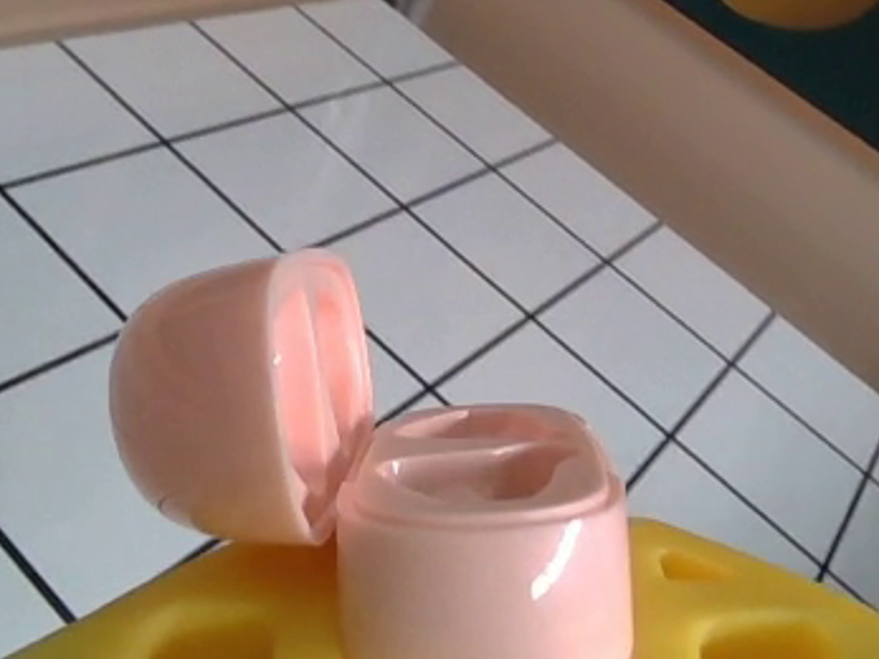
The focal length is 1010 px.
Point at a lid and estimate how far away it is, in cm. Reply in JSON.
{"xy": [244, 363], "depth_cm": 7.0}
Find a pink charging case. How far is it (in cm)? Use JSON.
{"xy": [474, 520], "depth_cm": 6.2}
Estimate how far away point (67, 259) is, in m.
0.452
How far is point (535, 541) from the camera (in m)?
0.063
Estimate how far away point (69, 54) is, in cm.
56.9
